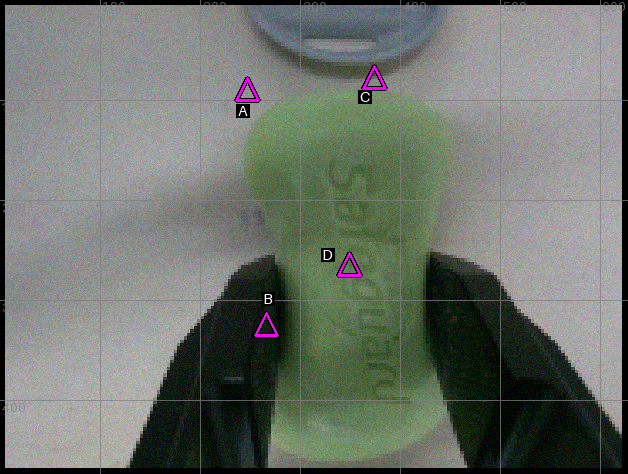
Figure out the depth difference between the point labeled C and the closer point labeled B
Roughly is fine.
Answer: Roughly 3 cm
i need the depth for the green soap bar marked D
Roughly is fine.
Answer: Roughly 8 cm
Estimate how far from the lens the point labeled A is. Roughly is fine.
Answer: Roughly 10 cm
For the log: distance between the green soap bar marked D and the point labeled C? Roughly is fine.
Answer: Roughly 5 cm
